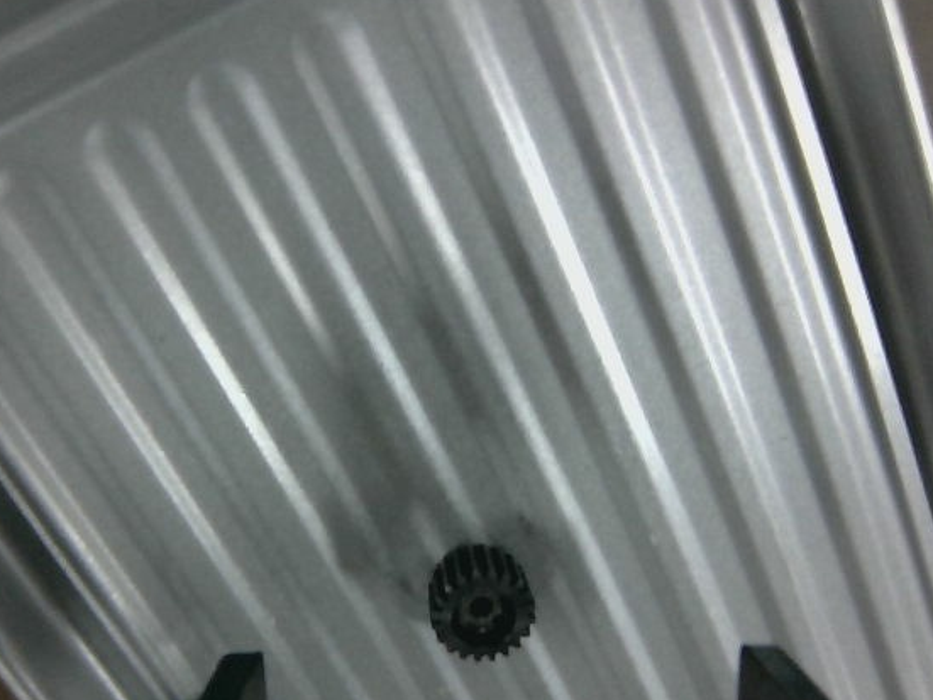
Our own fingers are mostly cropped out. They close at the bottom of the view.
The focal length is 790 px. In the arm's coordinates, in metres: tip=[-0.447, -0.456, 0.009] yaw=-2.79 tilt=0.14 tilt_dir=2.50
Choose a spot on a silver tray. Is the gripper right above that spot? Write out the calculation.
Silver tray: at (603, 229)
Where the gripper would land: (493, 656)
Error right in the picture: about 0.022 m
Error up in the picture: about 0.087 m
Picture right, in the arm's axes = (cos(yaw), sin(yaw)) = (cos(-2.79), sin(-2.79)) = (-0.939, -0.344)
Picture up, in the arm's axes = (-sin(yaw), cos(yaw)) = (0.344, -0.939)
Move = error right * picture right + error up * picture up = 0.022 * (-0.939, -0.344) + 0.087 * (0.344, -0.939) = (0.009, -0.089) m
Goal = tip + move = (-0.447, -0.456) + (0.009, -0.089) = (-0.438, -0.545) m
Length of the move = sqrt(0.009^2 + (-0.089)^2) = 0.089 m
Lined up (within 0.02 m)? 0.089 >= 0.02, so no
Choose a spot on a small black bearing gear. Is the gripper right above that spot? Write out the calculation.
Small black bearing gear: at (478, 604)
Where the gripper would land: (493, 656)
Error right in the picture: about -0.003 m
Error up in the picture: about 0.010 m
Picture right, in the arm's axes = (cos(yaw), sin(yaw)) = (cos(-2.79), sin(-2.79)) = (-0.939, -0.344)
Picture up, in the arm's axes = (-sin(yaw), cos(yaw)) = (0.344, -0.939)
Move = error right * picture right + error up * picture up = -0.003 * (-0.939, -0.344) + 0.010 * (0.344, -0.939) = (0.006, -0.008) m
Goal = tip + move = (-0.447, -0.456) + (0.006, -0.008) = (-0.441, -0.464) m
Length of the move = sqrt(0.006^2 + (-0.008)^2) = 0.010 m
Lined up (within 0.02 m)? 0.010 < 0.02, so yes
